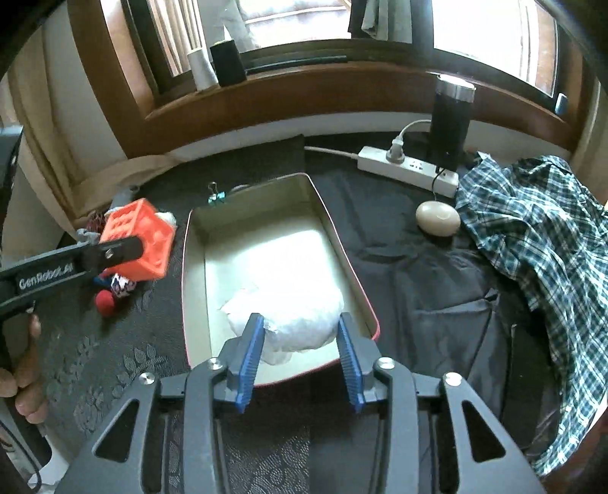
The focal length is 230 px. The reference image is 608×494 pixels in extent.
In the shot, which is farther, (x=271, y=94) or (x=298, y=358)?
(x=271, y=94)

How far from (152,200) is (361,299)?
489 mm

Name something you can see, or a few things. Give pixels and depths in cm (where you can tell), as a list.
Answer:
- container (266, 243): 32.0 cm
- white crumpled wad (285, 315): 12.2 cm
- cube (155, 244): 17.3 cm
- binder clip (216, 196)
- white power strip (410, 169): 33.9 cm
- plaid shirt (531, 236)

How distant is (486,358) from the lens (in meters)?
0.18

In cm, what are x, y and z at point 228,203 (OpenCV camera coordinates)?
(-10.0, -8.1, 31.7)

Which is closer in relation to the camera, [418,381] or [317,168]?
[418,381]

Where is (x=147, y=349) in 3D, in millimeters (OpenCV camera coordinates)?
(-207, 123, 253)

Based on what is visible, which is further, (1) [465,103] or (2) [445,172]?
(2) [445,172]

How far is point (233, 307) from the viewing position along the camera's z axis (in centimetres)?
15.2

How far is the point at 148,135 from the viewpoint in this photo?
431 millimetres

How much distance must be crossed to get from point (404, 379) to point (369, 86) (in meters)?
0.53

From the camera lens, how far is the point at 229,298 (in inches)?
10.98

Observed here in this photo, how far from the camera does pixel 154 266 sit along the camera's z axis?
0.17m

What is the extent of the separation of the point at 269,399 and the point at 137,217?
210 mm

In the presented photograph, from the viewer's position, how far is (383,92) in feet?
1.29

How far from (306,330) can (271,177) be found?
34.8 cm

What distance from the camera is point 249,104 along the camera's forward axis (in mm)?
417

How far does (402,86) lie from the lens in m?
0.37
